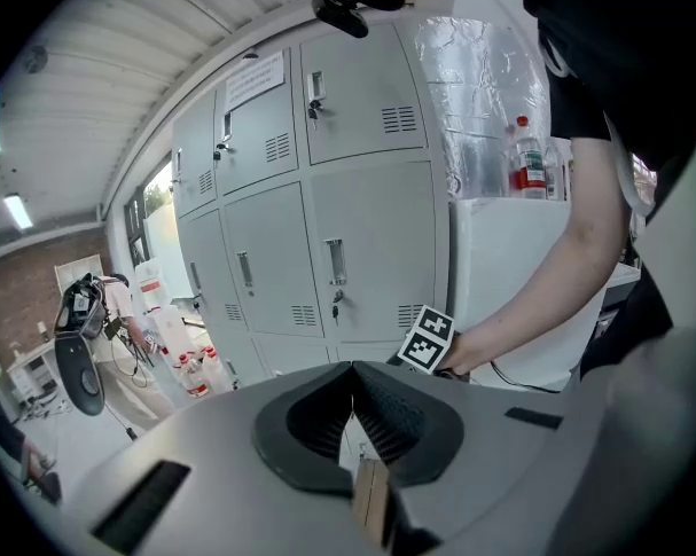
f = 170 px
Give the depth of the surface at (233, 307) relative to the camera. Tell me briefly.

It's about 50.3 cm away.

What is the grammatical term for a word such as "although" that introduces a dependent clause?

Such a word is called a subordinating conjunction.

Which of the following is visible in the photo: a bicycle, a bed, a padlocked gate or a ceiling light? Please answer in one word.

Light

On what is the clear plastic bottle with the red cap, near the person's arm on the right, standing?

The bottle is standing on top of a white, box-like surface.

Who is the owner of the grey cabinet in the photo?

The photo cannot show this.

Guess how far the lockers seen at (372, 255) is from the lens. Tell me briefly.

36.7 cm from the camera.

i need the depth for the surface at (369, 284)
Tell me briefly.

Roughly 38.8 cm.

